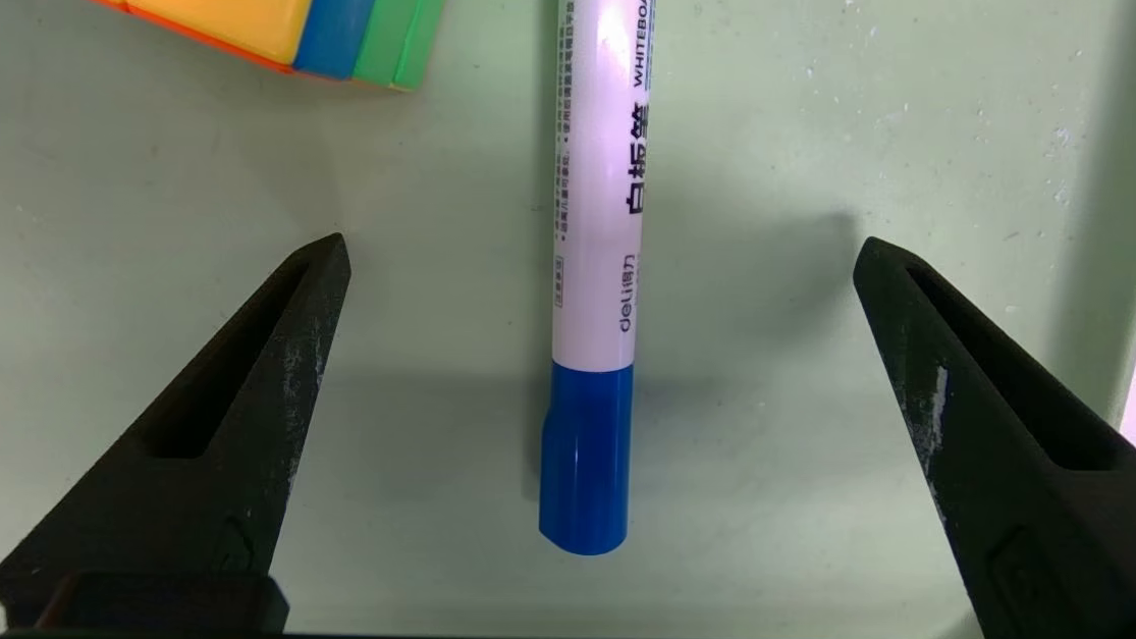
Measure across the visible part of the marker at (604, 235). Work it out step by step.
Physical span ≈ 1.5 cm
Opposite edges: (555, 234), (641, 237)
Span in pixels = √((641 - 555)² + (237 - 234)²) = 86 px
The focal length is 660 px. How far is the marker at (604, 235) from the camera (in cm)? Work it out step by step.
Distance from the camera = focal length · physical span / span in pixels = 660 · 1.5 / 86 = 11.5 cm
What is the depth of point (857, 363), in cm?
13.6
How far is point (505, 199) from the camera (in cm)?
12.8
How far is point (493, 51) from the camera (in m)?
0.12
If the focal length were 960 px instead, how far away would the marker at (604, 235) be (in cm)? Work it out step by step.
Distance from the camera = focal length · physical span / span in pixels = 960 · 1.5 / 86 = 16.7 cm
